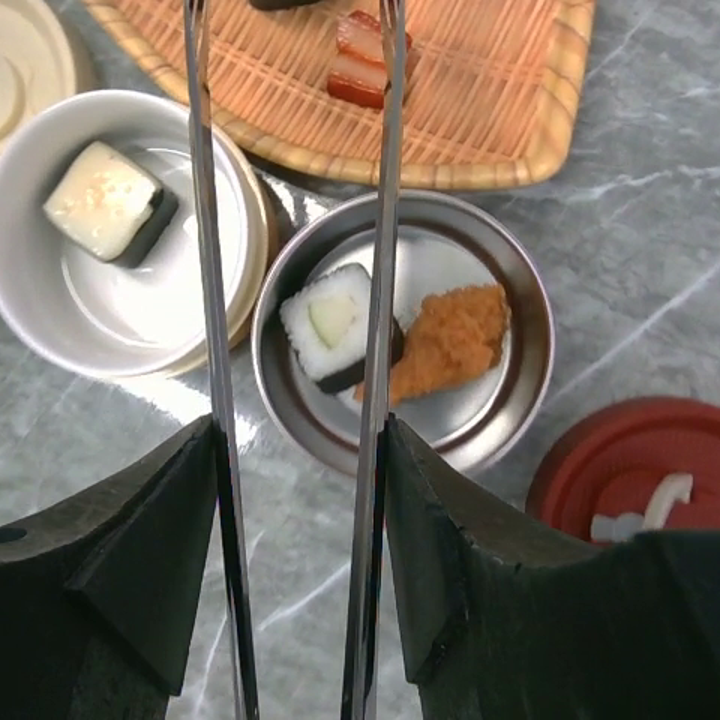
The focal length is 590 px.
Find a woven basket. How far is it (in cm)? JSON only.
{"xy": [497, 75], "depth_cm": 23.9}
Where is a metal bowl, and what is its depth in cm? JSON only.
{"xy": [453, 246], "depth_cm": 25.2}
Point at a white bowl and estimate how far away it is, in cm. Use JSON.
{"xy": [104, 321], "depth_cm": 26.7}
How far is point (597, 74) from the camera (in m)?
0.254
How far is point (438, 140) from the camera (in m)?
0.240
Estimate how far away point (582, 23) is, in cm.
21.9
